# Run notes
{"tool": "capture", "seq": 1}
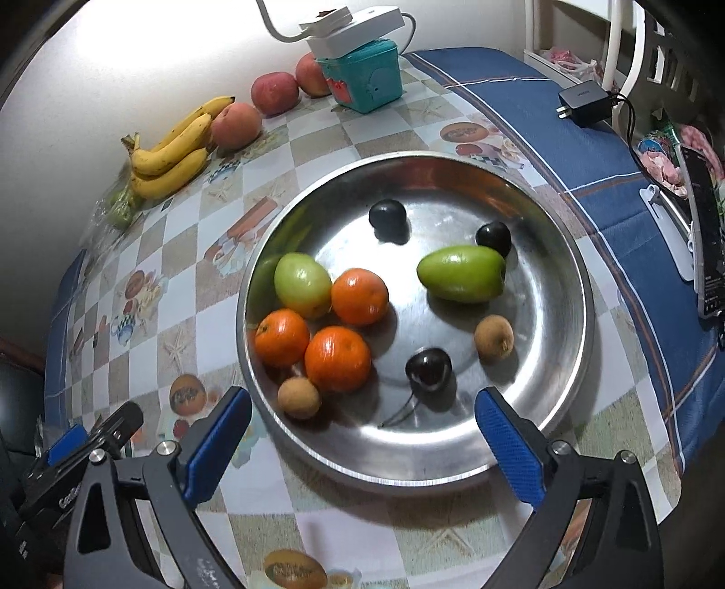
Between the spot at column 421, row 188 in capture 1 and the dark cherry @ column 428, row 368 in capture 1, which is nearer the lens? The dark cherry @ column 428, row 368 in capture 1.
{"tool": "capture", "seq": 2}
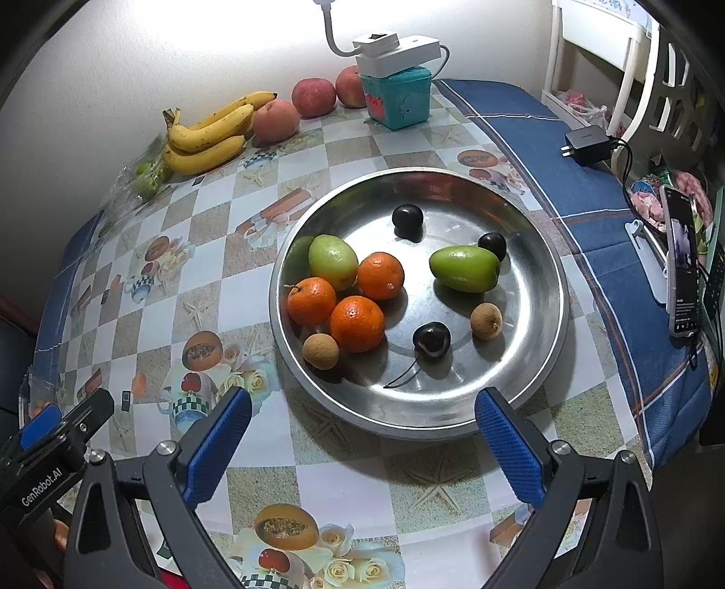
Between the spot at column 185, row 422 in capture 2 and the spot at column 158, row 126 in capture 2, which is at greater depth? The spot at column 158, row 126 in capture 2.
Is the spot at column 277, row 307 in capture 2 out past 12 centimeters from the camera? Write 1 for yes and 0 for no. 1
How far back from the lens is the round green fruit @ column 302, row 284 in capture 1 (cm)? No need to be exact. 18 centimeters.
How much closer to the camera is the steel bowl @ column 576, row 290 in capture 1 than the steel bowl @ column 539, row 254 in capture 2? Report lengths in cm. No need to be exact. 6 centimeters.
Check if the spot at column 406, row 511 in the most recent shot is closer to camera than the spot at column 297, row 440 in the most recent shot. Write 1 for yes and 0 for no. 1
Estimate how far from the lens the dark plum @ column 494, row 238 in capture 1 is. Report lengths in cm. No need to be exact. 17 centimeters.
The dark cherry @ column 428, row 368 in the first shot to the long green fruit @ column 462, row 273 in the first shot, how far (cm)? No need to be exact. 6 centimeters.
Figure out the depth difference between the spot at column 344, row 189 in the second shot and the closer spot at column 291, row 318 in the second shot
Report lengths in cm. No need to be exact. 4 centimeters.
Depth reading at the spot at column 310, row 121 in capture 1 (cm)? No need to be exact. 30 centimeters.
